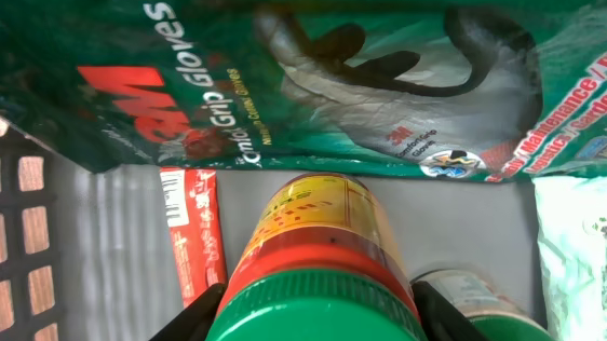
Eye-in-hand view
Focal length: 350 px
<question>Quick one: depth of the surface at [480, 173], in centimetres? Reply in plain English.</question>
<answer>The estimated depth of the surface at [480, 173] from the camera is 17.1 centimetres.</answer>
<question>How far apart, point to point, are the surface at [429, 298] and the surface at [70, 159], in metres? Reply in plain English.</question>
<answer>The vector from the surface at [429, 298] to the surface at [70, 159] has a length of 0.202 metres.</answer>
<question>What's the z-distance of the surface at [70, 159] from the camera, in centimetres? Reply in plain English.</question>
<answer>In camera coordinates, the surface at [70, 159] has a depth of 19.7 centimetres.</answer>
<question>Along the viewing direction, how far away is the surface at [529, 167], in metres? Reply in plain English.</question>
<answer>The estimated depth of the surface at [529, 167] from the camera is 0.158 metres.</answer>
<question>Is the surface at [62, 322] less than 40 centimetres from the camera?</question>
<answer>yes</answer>
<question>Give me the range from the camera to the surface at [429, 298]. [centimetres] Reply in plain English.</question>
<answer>The estimated depth of the surface at [429, 298] from the camera is 7.1 centimetres.</answer>
